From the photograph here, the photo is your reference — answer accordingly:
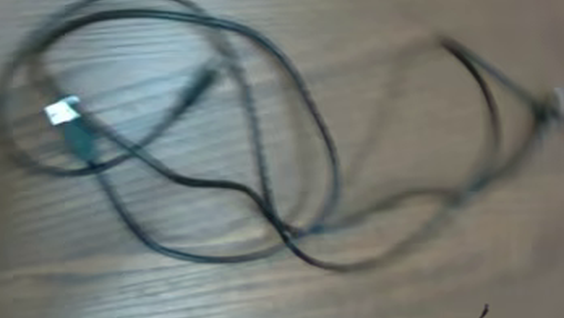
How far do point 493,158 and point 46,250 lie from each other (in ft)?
1.11

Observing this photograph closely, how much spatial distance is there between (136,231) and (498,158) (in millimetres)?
286

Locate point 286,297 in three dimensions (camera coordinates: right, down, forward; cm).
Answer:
(0.2, 9.8, 37.3)

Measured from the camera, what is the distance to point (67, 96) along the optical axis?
312mm

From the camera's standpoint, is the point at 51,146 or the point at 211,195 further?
the point at 211,195

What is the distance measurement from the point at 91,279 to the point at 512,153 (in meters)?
0.34

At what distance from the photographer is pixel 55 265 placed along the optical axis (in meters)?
0.31

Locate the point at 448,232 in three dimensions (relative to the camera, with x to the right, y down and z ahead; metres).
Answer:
(0.127, 0.057, 0.422)

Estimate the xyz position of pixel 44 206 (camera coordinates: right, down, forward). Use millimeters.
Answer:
(-147, 29, 310)

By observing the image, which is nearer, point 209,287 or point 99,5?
point 99,5

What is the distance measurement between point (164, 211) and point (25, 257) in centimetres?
9.1

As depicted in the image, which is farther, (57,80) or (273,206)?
(273,206)

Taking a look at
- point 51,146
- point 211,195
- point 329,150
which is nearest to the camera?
point 51,146

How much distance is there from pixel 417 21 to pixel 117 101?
22.5 cm

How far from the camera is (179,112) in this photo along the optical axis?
338 mm

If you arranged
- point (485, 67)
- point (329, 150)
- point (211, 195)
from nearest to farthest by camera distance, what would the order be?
point (211, 195), point (329, 150), point (485, 67)

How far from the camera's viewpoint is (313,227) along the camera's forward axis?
37.9cm

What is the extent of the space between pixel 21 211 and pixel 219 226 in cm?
12.6

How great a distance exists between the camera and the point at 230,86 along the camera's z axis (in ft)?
1.15

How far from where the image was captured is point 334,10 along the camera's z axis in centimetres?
37.6

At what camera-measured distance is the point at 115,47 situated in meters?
0.32

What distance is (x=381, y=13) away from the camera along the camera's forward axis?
390 millimetres

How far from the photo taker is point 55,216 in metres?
0.31
